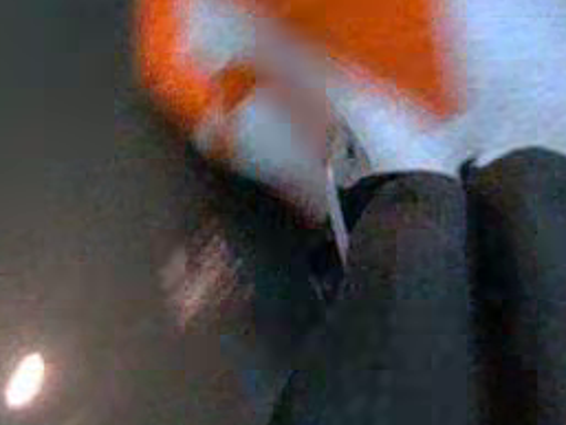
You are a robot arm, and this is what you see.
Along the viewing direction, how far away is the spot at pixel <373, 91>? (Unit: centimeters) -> Its depth is about 18.1cm.
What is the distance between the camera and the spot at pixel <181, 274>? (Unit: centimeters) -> Close to 24.2cm.
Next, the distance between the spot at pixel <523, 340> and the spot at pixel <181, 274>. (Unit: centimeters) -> approx 18.2cm
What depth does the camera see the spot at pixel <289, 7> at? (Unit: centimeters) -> I'd estimate 19.0cm.
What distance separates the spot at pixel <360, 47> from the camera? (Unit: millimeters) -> Its depth is about 179mm.
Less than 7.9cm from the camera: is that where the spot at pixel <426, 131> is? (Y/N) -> N.
